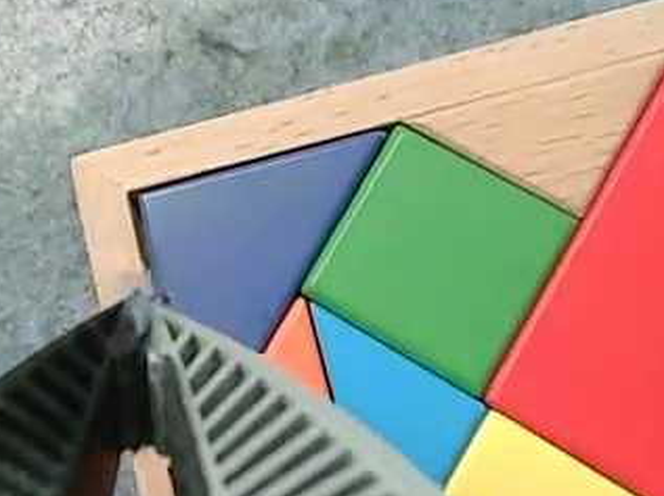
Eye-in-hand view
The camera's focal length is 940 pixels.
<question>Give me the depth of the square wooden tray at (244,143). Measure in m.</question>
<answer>Approximately 0.174 m.</answer>
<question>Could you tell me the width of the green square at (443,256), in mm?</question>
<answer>I'd put it at 34 mm.</answer>
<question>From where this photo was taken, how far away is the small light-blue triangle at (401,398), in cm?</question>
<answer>Estimated at 16.1 cm.</answer>
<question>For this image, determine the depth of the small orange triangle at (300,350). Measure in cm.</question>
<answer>Estimated at 16.5 cm.</answer>
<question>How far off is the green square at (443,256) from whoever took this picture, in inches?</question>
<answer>About 6.4 in.</answer>
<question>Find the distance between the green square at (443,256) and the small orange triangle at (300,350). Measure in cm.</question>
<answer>It comes to 3.0 cm.</answer>
